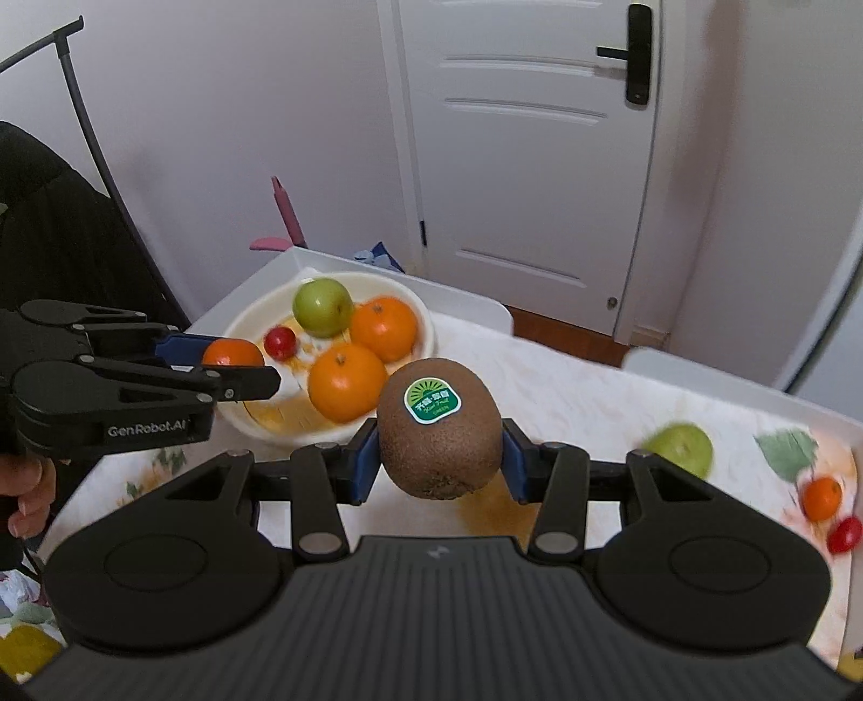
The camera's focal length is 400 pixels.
Between the small orange fruit located at 349,378 and the kiwi, the object deeper in the scene is the small orange fruit.
The breadth of the kiwi is about 40 mm.
The depth at the cherry tomato located at 280,342 is 342 mm.
